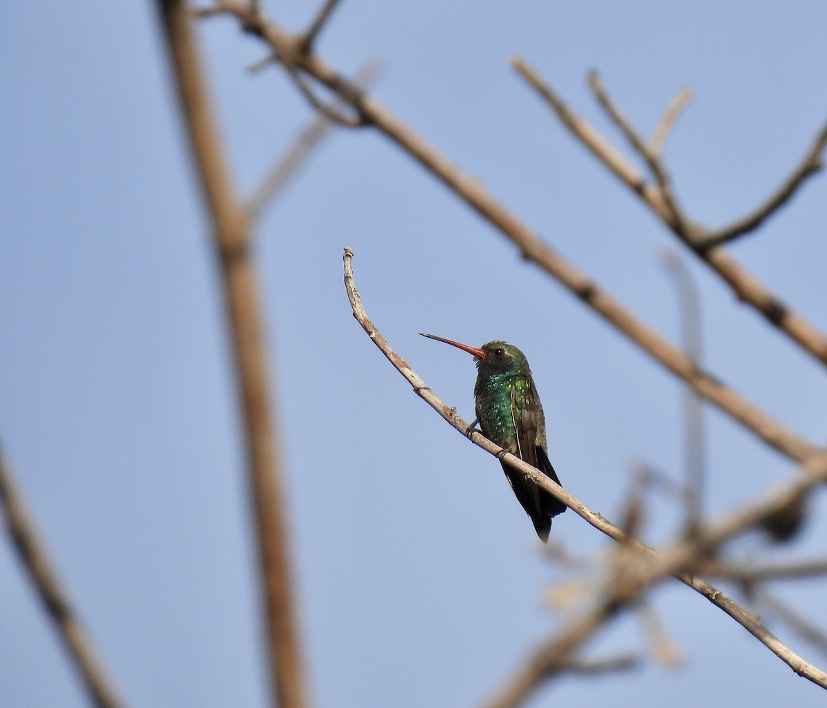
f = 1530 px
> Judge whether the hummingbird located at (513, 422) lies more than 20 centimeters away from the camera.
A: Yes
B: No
A
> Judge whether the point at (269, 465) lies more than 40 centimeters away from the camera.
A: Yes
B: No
B
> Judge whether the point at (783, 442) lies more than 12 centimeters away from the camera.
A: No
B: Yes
B
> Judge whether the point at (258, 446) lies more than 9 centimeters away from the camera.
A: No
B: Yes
B
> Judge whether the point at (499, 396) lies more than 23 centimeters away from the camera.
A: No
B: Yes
B
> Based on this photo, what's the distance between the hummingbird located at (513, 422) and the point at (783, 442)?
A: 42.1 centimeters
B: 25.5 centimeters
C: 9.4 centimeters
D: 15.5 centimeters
B
